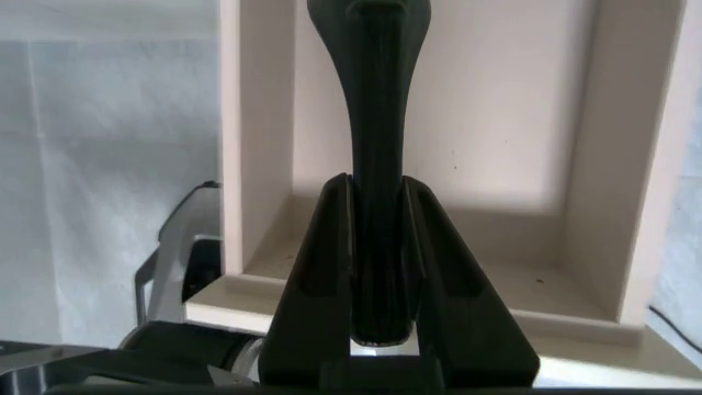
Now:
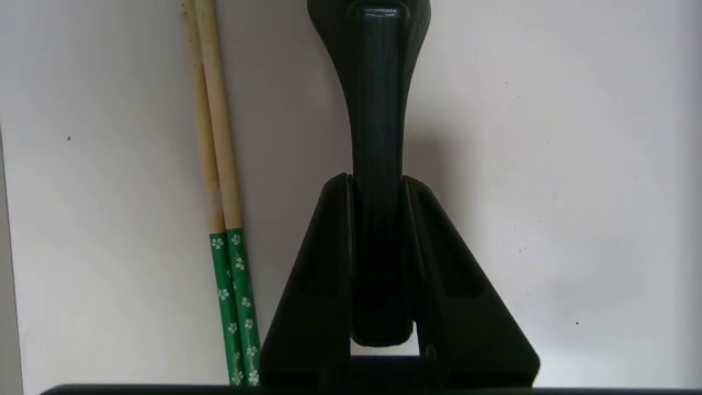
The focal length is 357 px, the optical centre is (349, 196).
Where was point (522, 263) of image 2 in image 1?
[488, 111]
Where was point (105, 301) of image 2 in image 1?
[329, 116]
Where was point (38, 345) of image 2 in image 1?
[302, 132]
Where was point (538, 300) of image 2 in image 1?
[493, 126]
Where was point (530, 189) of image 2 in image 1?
[494, 82]
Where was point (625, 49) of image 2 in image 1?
[538, 30]
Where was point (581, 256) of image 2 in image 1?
[511, 110]
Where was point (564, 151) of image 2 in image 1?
[509, 69]
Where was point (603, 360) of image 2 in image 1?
[515, 152]
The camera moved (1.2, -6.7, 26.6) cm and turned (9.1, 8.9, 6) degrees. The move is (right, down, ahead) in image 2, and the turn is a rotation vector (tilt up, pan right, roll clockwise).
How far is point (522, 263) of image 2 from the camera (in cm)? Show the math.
In image 1: (488, 111)
Lens distortion: small
Corrected for the turn = (488, 111) rotated by (-9.1, -8.9, -6) degrees = (419, 161)
Parallax in x = 419 - 522 = -103 px
Pixels from centre = 419 - 349 = 70 px
Depth = (focal length * move right - pixels from centre * move ahead) / parallax = (357 * 1.2 - 70 * 26.6) / (-103) = (428.4 - 1862) / (-103) = -1433.6 / (-103) = 13.9 cm
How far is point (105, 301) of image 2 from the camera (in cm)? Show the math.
In image 1: (329, 116)
Lens distortion: small
Corrected for the turn = (329, 116) rotated by (-9.1, -8.9, -6) degrees = (268, 178)
Parallax in x = 268 - 105 = 163 px
Pixels from centre = 268 - 349 = -81 px
Depth = (focal length * move right - pixels from centre * move ahead) / parallax = (357 * 1.2 - (-81) * 26.6) / 163 = (428.4 - (-2154.6)) / 163 = 2583 / 163 = 15.8 cm
